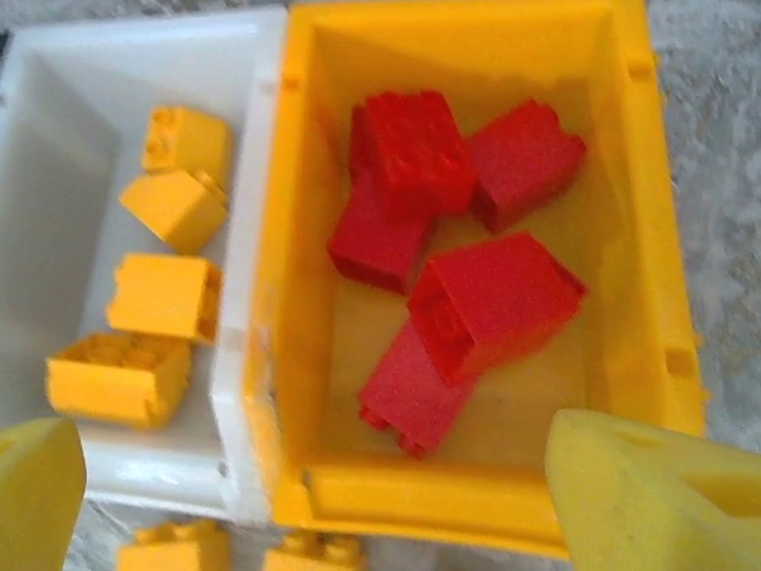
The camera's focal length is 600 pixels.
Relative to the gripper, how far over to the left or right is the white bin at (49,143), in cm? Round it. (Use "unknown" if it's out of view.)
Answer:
Probably 11 cm to the left.
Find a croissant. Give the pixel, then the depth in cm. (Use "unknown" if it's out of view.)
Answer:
unknown
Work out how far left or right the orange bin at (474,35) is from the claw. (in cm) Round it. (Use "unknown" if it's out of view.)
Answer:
Best guess: 6 cm to the right.
